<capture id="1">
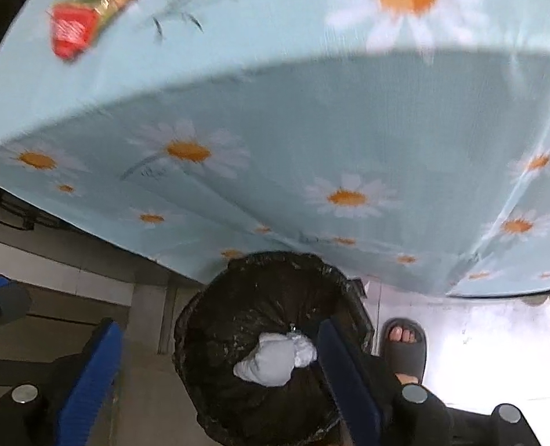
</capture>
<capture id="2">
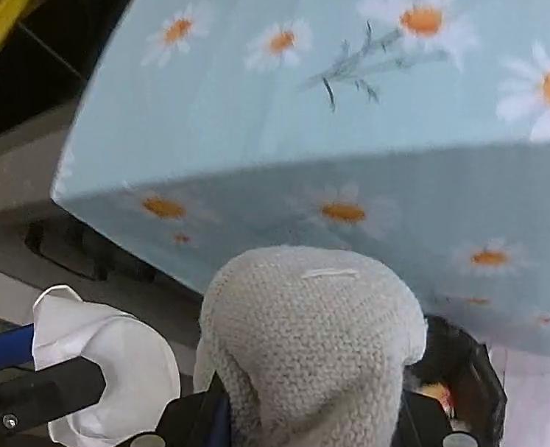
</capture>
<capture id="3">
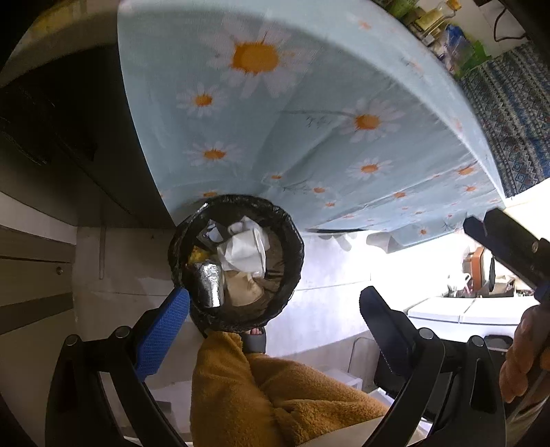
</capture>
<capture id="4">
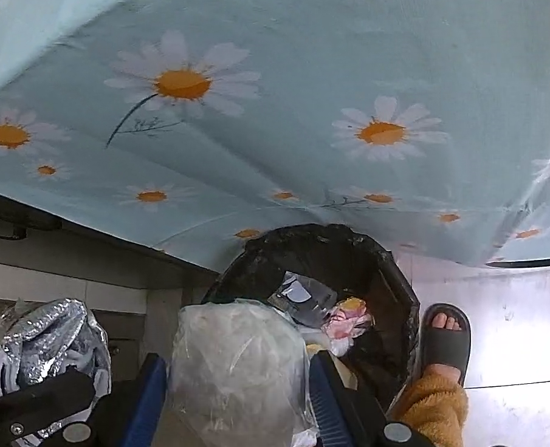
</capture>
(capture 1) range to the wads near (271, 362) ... 474mm.
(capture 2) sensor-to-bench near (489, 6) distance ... 176mm.
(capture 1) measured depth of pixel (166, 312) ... 1048mm.
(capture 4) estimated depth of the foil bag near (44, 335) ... 128mm.
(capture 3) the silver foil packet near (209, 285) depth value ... 373mm.
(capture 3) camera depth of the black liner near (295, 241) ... 422mm.
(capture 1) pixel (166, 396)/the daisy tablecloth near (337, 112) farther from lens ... Pixel (166, 396).
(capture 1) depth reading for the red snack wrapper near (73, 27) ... 139mm.
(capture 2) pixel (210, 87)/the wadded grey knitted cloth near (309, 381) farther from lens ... Pixel (210, 87).
